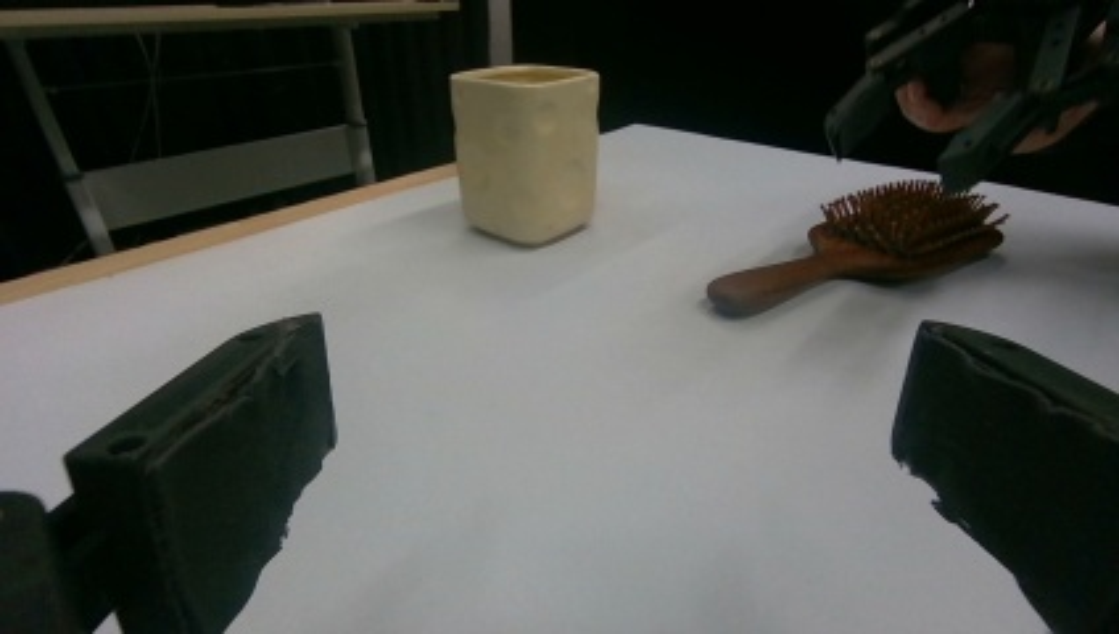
- To get the cup over to the brown wooden hairbrush, would it have to go right or left in the image?
A: left B: right
- B
- Hey, can you tell me if the cup is narrower than 9in?
A: Yes B: No
- A
- To head to the cup, should the brown wooden hairbrush move down or up in the image?
A: down B: up
- B
